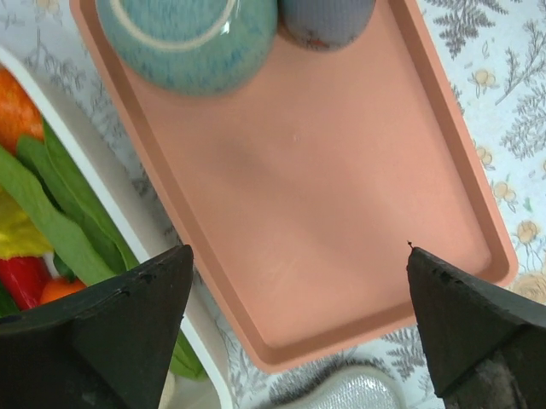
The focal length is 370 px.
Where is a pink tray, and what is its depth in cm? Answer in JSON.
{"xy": [451, 170], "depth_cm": 29.0}
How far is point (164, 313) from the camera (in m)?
0.12
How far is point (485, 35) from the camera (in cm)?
28.9
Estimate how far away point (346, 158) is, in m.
0.29
